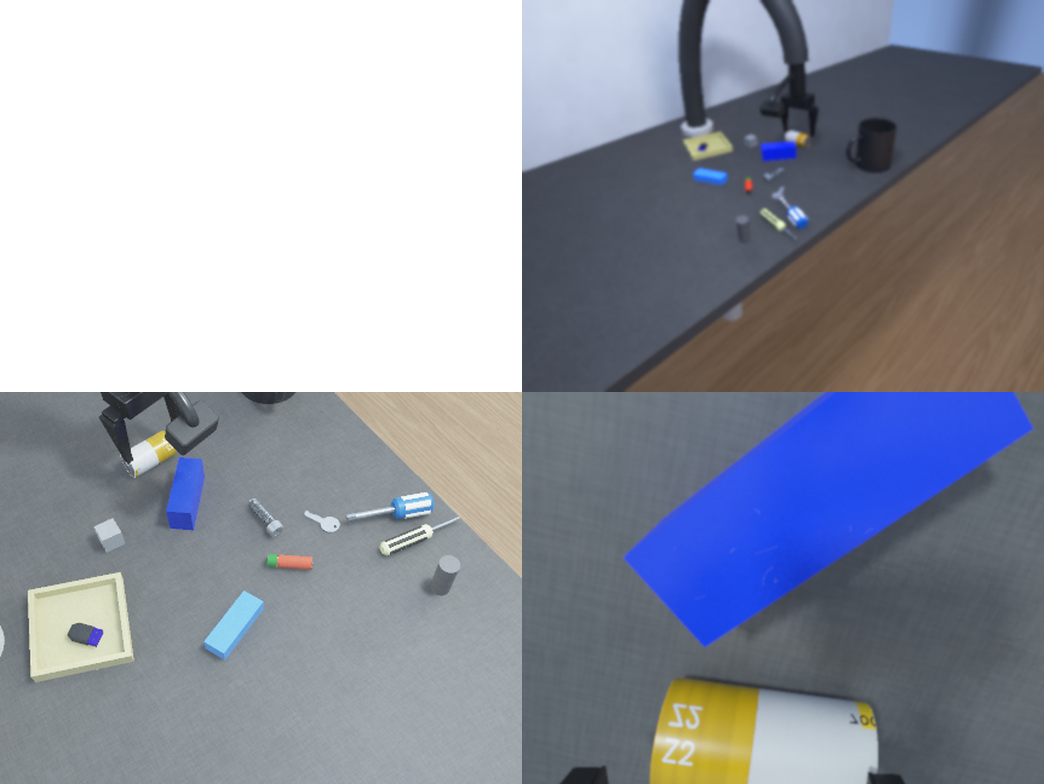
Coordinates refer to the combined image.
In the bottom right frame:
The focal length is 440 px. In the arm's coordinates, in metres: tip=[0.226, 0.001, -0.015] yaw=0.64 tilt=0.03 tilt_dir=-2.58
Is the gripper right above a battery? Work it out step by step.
Battery: pixel (764, 750)
Going straight down, the gripper lands at: (737, 771)
Error right in the image ~ 0.006 m
Error up in the image ~ 0.005 m
Image right, in the arm's axes = (cos(yaw), sin(yaw)) = (cos(0.64), sin(0.64)) = (0.802, 0.597)
Image up, in the arm's axes = (-sin(yaw), cos(yaw)) = (-0.597, 0.802)
Move = error right * image right + error up * image up = 0.006 * (0.802, 0.597) + 0.005 * (-0.597, 0.802) = (0.002, 0.008) m
Goal = tip + move = (0.226, 0.001) + (0.002, 0.008) = (0.228, 0.009) m
Distance to move = sqrt(0.002**2 + 0.008**2) = 0.008 m
Lined up (within 0.02 m)? 0.008 < 0.02, so yes
